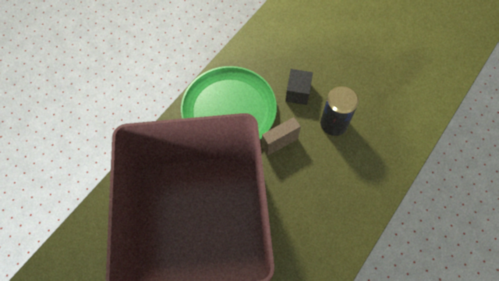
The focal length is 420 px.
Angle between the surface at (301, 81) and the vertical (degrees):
90
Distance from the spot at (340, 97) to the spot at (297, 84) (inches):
5.2
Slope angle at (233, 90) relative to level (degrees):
0
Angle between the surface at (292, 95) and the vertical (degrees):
1
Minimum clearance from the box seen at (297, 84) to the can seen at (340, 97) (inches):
1.8
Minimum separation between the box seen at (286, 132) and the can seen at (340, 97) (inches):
2.4
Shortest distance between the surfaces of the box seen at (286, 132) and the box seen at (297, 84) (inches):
2.8
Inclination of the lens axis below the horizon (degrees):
66
